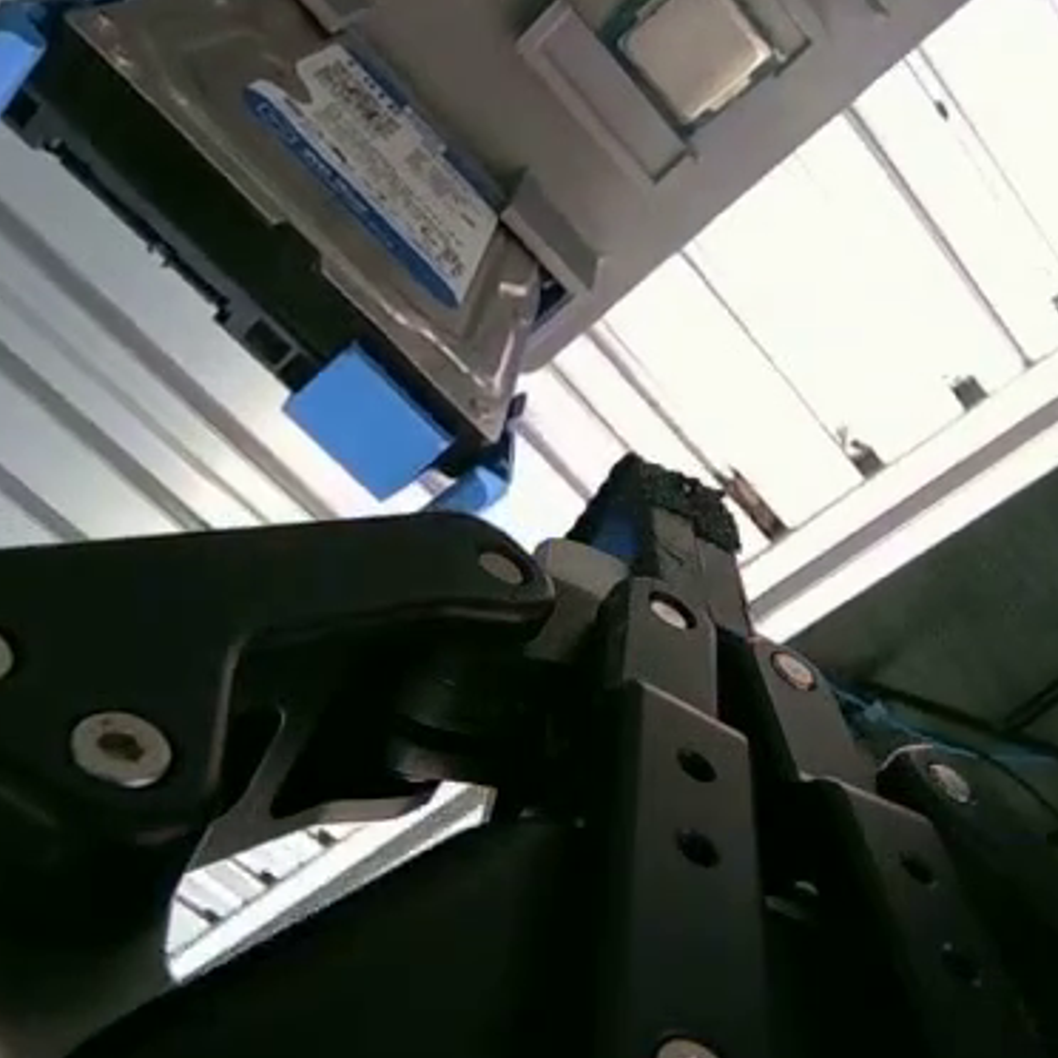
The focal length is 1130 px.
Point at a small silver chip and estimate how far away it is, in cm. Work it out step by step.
Location: (695, 44)
Edge pixels: (649, 84), (739, 6)
Size in the image = sqrt((739 - 649)^2 + (84 - 6)^2) = 119 px
Physical size ≈ 3.1 cm
Depth = focal length * physical size / size in the image = 1130 * 3.1 / 119 = 29.4 cm
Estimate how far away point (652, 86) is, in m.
0.314
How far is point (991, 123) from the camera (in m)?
0.327
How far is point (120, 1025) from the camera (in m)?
0.061
